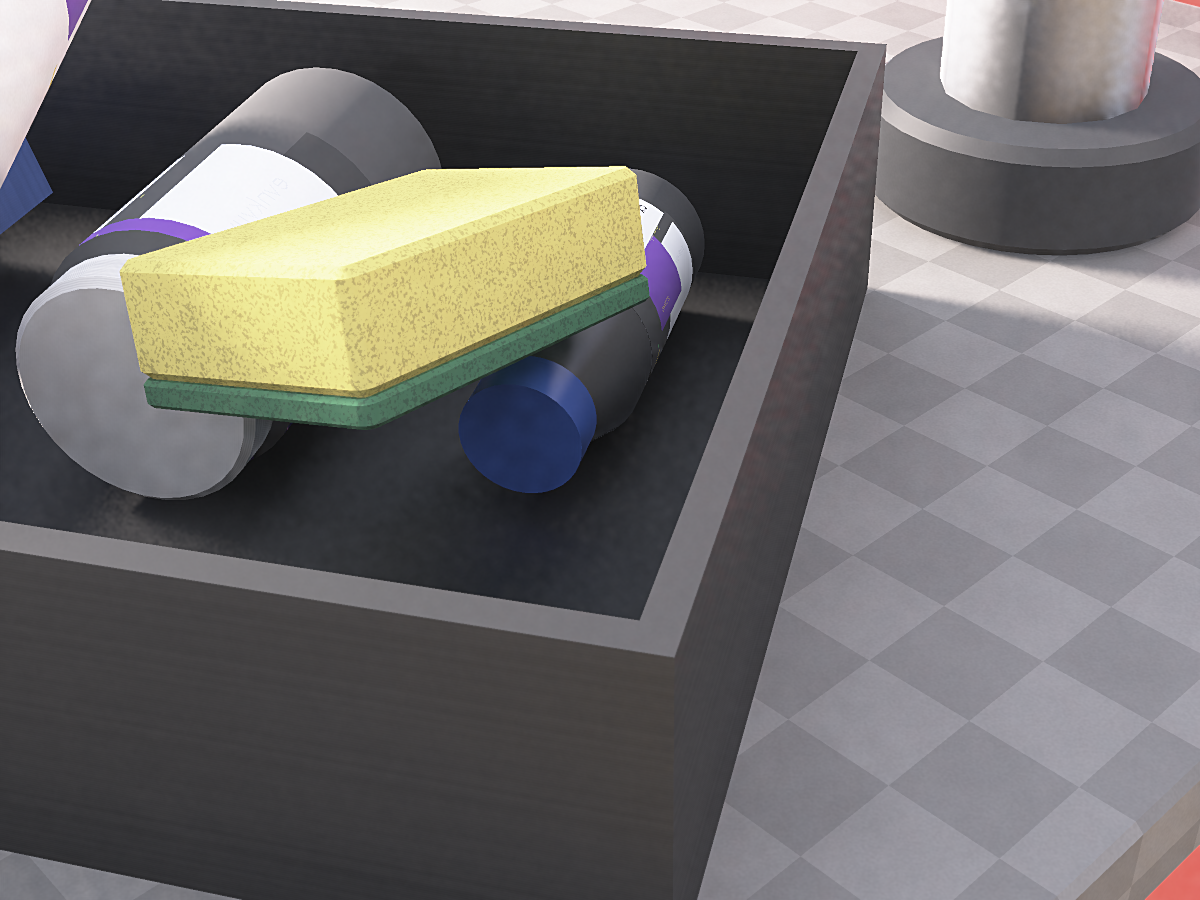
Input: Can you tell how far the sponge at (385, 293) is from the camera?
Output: 0.305 meters
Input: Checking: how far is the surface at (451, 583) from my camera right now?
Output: 0.373 meters
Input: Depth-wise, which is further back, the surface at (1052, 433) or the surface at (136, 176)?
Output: The surface at (136, 176)
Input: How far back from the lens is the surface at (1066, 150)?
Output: 0.487 meters
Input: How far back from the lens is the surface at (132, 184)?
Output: 0.532 meters
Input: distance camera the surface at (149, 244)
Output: 0.377 meters
